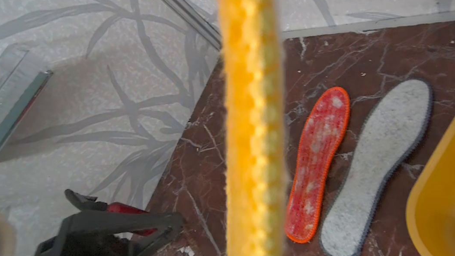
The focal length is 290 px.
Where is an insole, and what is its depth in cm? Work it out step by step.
Position in the image: (398, 118)
Endpoints: (327, 255), (420, 80)
Apparent size = √((420 - 327)² + (255 - 80)²) = 198 px
Actual size ≈ 25.9 cm
Depth = focal length · actual size / apparent size = 290 · 25.9 / 198 = 37.9 cm
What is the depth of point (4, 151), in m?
0.604
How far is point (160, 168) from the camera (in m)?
0.829
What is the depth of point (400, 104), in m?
0.414
